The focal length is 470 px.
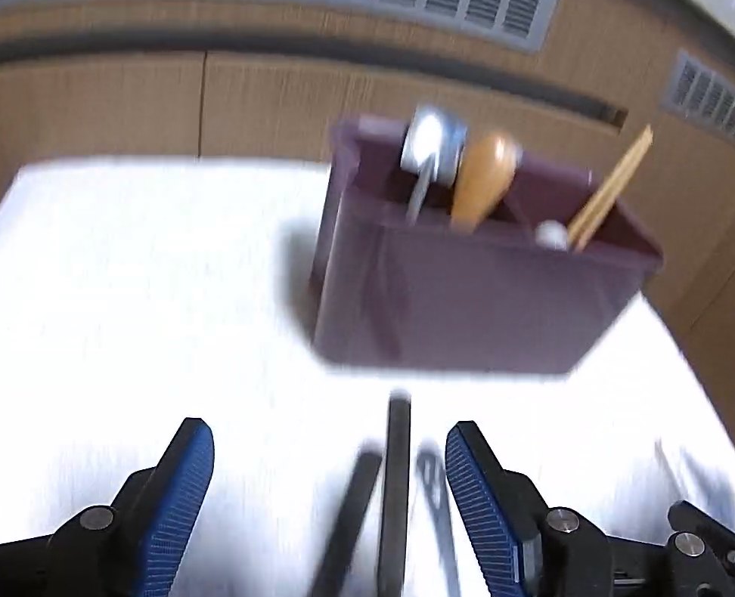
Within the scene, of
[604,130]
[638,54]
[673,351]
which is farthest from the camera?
[604,130]

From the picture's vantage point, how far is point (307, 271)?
29.9 cm

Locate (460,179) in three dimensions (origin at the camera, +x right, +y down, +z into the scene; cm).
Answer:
(5.0, -6.3, 24.0)

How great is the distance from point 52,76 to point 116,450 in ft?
0.972

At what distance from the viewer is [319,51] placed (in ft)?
1.112

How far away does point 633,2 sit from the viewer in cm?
33.8

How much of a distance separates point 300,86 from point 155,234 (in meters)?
0.170

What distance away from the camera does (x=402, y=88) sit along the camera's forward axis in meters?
0.372

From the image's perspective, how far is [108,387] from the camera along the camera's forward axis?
0.664 feet

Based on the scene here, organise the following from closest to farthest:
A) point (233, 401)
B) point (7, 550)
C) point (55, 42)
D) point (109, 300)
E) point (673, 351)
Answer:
point (7, 550)
point (233, 401)
point (109, 300)
point (55, 42)
point (673, 351)

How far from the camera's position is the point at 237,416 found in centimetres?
21.3

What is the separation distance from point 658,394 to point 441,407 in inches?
7.49

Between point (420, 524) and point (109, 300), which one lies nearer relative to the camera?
point (420, 524)

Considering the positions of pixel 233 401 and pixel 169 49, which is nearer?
pixel 233 401

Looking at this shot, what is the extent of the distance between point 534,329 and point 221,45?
30.4 centimetres

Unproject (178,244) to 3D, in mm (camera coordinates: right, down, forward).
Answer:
(-123, -36, 286)

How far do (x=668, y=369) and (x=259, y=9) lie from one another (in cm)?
42.8

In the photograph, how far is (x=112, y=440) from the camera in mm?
184

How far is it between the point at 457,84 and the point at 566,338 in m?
0.256

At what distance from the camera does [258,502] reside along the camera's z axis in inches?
7.31

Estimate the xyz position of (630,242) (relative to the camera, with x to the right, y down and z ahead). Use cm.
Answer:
(16.1, -3.4, 25.1)

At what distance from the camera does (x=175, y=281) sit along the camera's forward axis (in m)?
0.263

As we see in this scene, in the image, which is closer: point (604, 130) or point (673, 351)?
point (673, 351)
